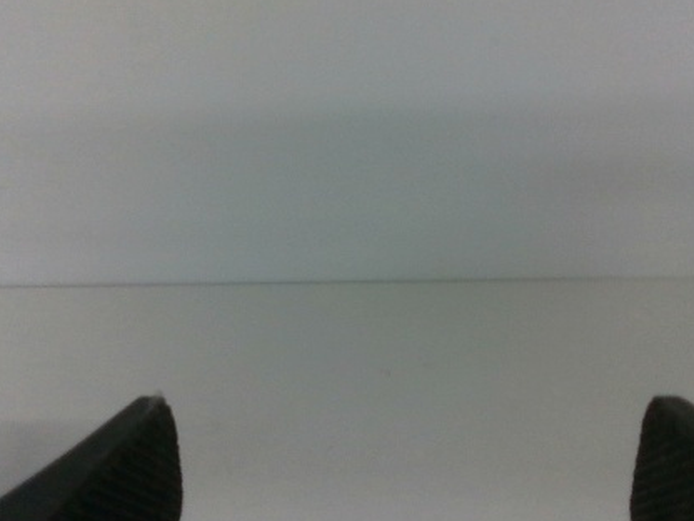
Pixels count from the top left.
What depth does the camera see point (517, 356) at? [m] Roughly is fine.
0.60

Estimate the camera's range to point (556, 421). [m] Roughly is fine.
0.55

How far off is point (74, 45) from whoever took this picture? [m] Roughly is fine.
0.51

Would you say point (337, 77) lies more than 0.3 m from where the camera is?
Yes

